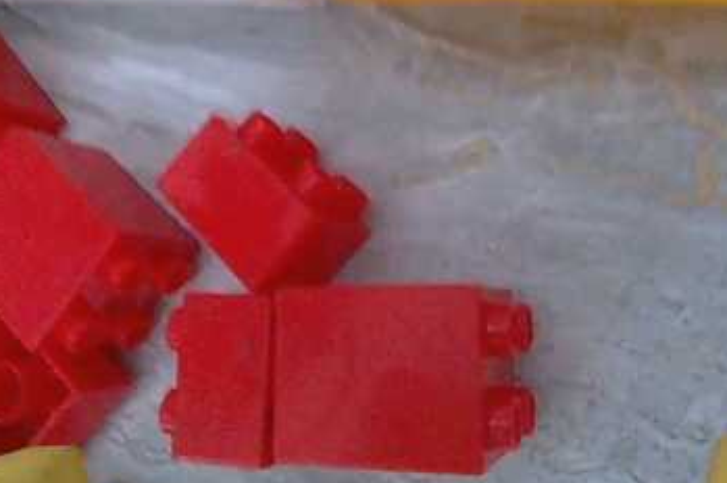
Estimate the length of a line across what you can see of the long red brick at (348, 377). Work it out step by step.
Actual size ≈ 3.1 cm
Endpoints: (348, 286), (348, 469)
Size in pixels = 469 - 286 = 183 px
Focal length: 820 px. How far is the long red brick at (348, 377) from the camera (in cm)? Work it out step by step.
Distance from the camera = focal length * actual size / size in pixels = 820 * 3.1 / 183 = 13.9 cm
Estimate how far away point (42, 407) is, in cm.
17.4
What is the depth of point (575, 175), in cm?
16.7
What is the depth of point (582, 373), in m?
0.160
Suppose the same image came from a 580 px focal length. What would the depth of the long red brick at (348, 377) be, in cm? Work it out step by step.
Distance from the camera = focal length * actual size / size in pixels = 580 * 3.1 / 183 = 9.8 cm
